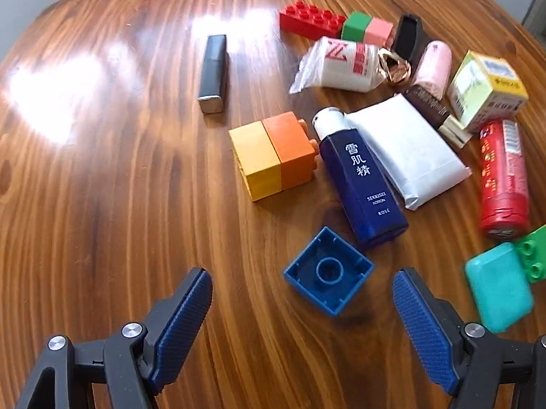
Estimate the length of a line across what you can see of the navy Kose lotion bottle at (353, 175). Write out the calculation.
Physical span ≈ 2.7 cm
Opposite edges: (334, 185), (377, 164)
Span in pixels = √((377 - 334)² + (185 - 164)²) = 48 px
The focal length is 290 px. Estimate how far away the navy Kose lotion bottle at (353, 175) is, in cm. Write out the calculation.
Depth = focal length · physical span / span in pixels = 290 · 2.7 / 48 = 16.3 cm
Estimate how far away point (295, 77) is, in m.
0.218
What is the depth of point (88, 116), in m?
0.198
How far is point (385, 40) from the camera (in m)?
0.204
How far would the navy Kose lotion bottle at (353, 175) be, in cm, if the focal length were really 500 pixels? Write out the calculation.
Depth = focal length · physical span / span in pixels = 500 · 2.7 / 48 = 28.1 cm
